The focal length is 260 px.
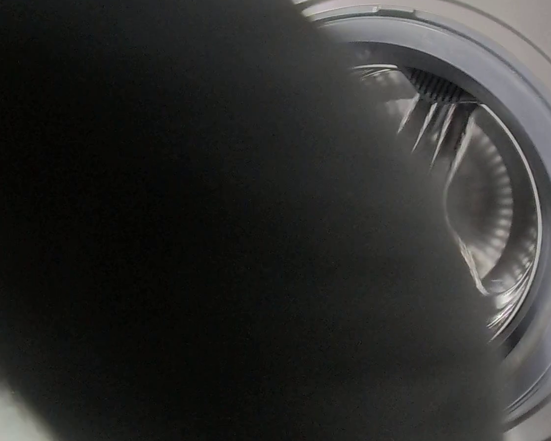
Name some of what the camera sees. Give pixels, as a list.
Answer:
- hanging cloth (201, 295)

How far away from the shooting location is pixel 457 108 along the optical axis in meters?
0.325

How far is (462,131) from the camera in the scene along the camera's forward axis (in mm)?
328

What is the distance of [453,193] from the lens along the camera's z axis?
0.346 meters

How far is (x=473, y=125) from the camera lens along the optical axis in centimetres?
32.1

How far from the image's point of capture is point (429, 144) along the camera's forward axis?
0.353 meters

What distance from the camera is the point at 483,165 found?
31.8 centimetres

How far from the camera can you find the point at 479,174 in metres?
0.323
